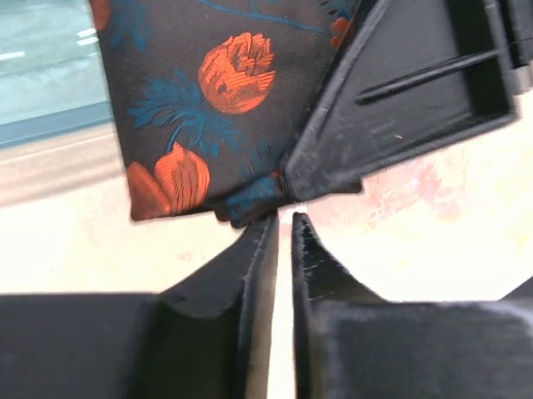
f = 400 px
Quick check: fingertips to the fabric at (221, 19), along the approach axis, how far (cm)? Approximately 2.1 centimeters.
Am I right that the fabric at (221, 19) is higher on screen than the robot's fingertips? Yes.
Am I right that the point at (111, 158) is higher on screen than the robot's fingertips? Yes.
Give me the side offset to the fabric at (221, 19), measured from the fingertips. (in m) Best guess: 0.015 meters to the left.
